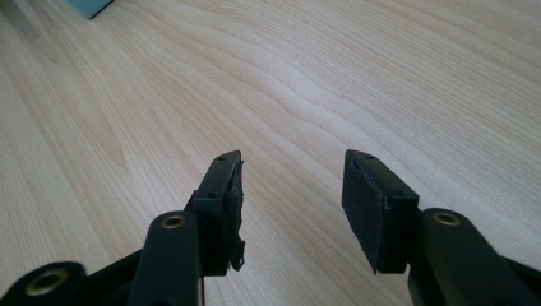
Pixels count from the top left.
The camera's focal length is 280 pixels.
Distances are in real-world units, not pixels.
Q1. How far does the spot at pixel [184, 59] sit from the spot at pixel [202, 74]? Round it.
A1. 1 in

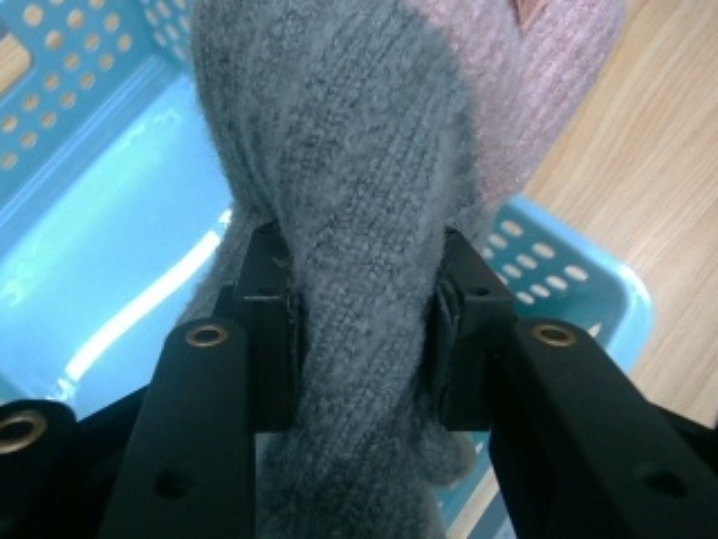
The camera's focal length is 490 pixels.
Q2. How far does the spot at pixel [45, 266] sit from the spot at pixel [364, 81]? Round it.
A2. 10 in

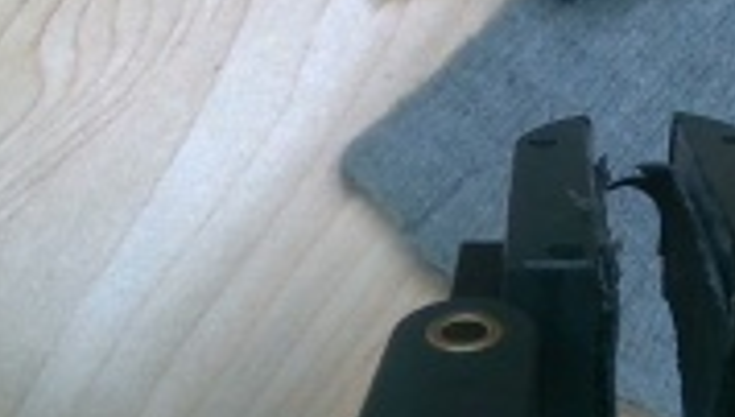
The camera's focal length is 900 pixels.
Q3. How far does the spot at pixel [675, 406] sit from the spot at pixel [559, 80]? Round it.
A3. 3 in

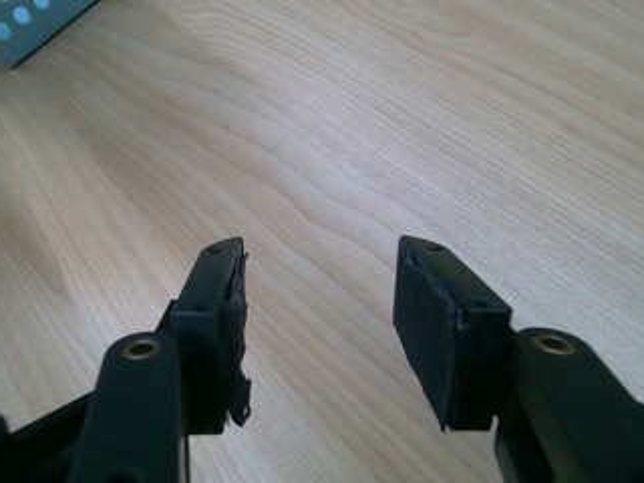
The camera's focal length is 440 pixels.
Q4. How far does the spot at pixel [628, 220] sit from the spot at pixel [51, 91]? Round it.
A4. 12 in

